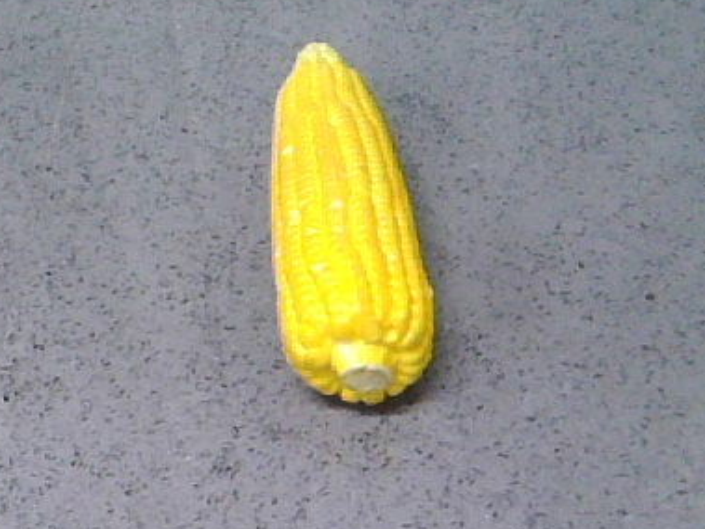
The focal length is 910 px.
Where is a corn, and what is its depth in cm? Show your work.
Location: (352, 224)
Opposite edges: (273, 230), (415, 218)
Span in the image = √((415 - 273)² + (230 - 218)²) = 143 px
Physical span ≈ 4.9 cm
Distance = focal length · physical span / span in the image = 910 · 4.9 / 143 = 31.2 cm
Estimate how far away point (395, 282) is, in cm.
28.9
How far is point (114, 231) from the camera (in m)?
0.37
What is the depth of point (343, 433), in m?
0.31
